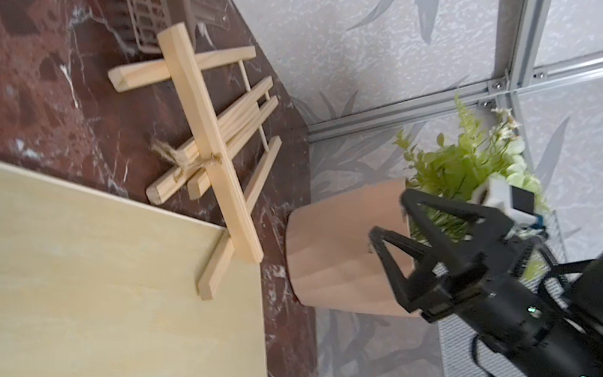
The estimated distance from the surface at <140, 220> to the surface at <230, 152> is 17.6 centimetres.
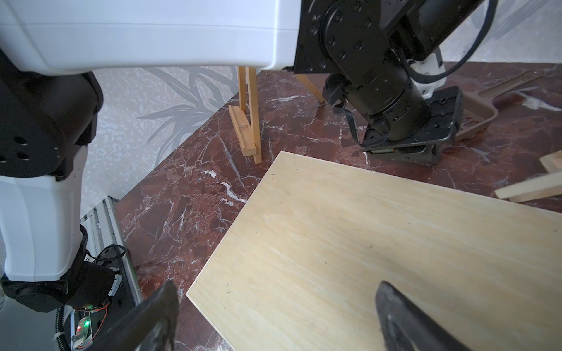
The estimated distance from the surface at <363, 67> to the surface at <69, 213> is 33.8 centimetres.
